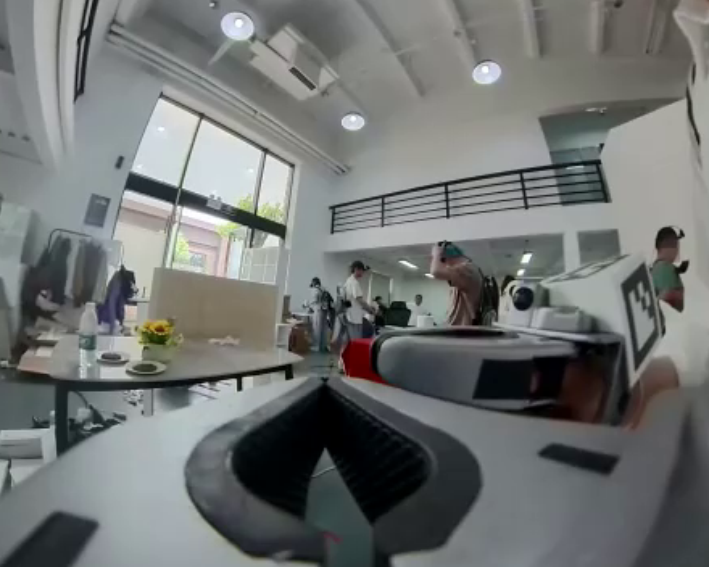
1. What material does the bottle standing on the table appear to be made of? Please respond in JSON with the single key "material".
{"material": "plastic"}
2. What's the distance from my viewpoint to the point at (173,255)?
3.44 meters
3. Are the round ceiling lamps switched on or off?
Switched on
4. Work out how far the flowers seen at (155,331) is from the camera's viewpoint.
0.79 meters
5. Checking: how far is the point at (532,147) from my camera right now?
3.69 meters
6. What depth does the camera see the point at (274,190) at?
5.10 meters
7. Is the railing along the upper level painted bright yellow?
No, the railing along the upper level is black.
